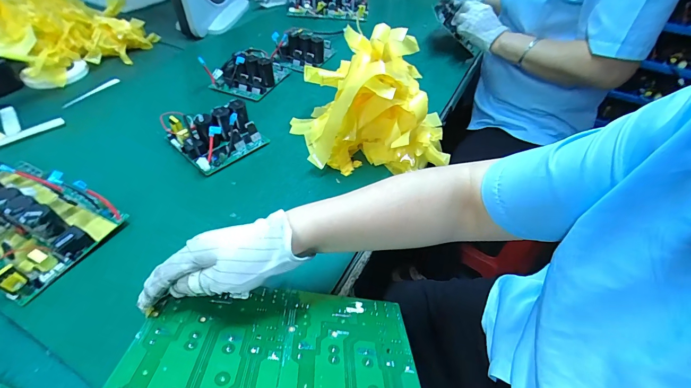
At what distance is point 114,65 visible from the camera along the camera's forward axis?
2.456 ft

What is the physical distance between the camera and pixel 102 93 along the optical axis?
681mm

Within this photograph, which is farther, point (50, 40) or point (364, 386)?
point (50, 40)

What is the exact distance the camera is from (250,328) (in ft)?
0.984

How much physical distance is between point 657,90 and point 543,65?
0.922 m

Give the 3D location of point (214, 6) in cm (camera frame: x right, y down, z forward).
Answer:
(-35.3, -50.6, 88.4)

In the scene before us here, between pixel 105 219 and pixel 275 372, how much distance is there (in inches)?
12.94

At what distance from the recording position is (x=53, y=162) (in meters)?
0.527

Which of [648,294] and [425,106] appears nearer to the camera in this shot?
[648,294]

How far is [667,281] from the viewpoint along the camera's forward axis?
0.198 m

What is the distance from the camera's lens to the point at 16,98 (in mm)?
658

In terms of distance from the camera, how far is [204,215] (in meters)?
0.463

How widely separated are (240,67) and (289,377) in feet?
1.996

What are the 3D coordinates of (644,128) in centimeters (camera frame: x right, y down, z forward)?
(19.9, -4.4, 21.8)

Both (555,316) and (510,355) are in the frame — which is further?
(510,355)

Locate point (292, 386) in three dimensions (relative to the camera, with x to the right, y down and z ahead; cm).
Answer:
(-4.2, 15.3, 25.9)

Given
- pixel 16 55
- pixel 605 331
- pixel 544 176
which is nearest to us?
pixel 605 331

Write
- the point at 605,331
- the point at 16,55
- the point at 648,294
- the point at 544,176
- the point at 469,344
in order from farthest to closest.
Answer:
the point at 16,55
the point at 469,344
the point at 544,176
the point at 605,331
the point at 648,294

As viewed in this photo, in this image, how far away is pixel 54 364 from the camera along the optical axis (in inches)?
12.70

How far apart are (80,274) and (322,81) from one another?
440mm

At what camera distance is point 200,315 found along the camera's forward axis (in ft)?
0.992

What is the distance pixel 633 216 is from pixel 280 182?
409 mm

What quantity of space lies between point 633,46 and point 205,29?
0.944m
